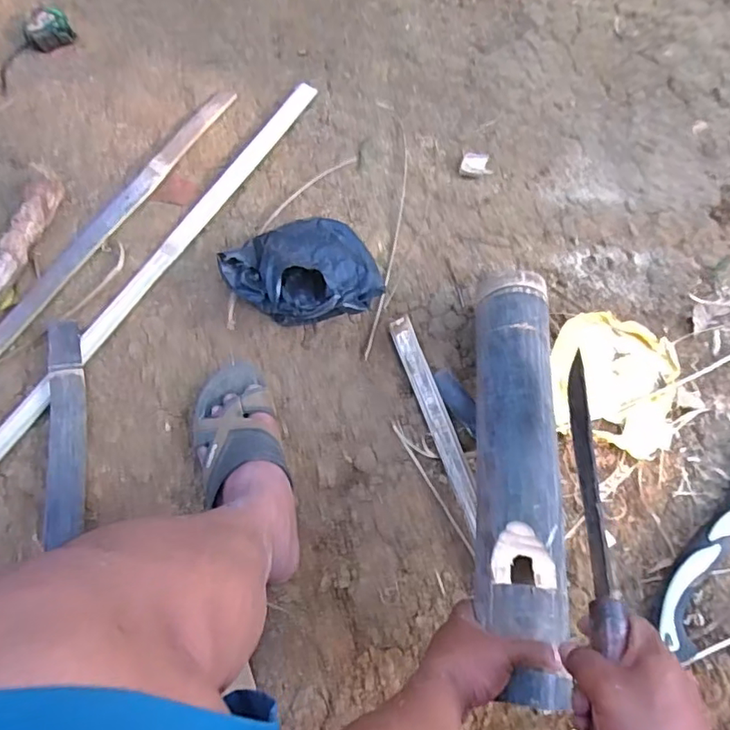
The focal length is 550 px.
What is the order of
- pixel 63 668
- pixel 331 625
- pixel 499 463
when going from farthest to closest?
1. pixel 331 625
2. pixel 499 463
3. pixel 63 668

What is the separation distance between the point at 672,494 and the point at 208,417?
1.905 ft

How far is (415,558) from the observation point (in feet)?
2.20

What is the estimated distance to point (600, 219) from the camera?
81.7 cm

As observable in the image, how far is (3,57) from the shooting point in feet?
3.23

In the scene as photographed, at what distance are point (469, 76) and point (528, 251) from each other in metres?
0.35

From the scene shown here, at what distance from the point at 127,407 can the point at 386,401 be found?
1.145 feet

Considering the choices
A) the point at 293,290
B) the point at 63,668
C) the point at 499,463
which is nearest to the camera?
the point at 63,668

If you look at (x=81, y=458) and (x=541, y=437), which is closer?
(x=541, y=437)

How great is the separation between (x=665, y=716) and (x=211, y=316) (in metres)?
0.66

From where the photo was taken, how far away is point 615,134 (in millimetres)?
880

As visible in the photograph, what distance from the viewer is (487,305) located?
688mm

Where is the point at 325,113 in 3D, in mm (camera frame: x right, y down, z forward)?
(-66, -419, 921)

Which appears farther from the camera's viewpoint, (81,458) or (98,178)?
(98,178)

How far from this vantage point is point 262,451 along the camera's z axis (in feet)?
2.14

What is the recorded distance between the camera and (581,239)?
0.81 metres

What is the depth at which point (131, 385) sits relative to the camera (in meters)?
0.75

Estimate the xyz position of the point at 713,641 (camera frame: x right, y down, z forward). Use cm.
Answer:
(38.9, 30.8, 61.8)

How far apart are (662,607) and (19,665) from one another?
621 mm

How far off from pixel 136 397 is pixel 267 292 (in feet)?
0.77

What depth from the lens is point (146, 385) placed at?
0.75 meters

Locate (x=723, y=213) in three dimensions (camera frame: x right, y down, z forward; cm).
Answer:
(52.3, -22.1, 80.9)

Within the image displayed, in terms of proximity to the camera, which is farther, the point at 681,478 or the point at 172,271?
the point at 172,271
